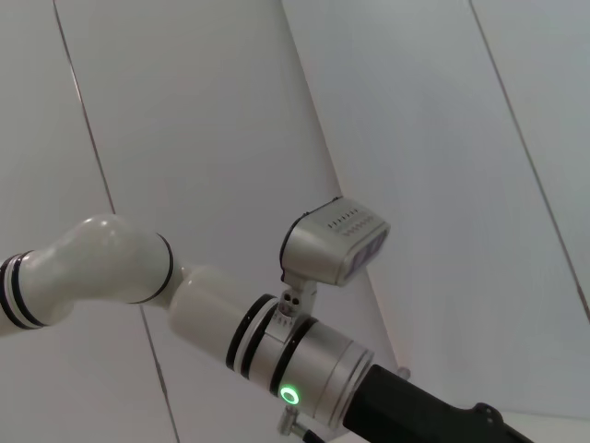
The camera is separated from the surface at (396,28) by 30 inches.
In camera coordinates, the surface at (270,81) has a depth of 37 inches.
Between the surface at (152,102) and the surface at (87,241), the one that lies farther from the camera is the surface at (152,102).
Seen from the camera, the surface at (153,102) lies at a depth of 35 inches.
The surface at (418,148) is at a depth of 30 inches.
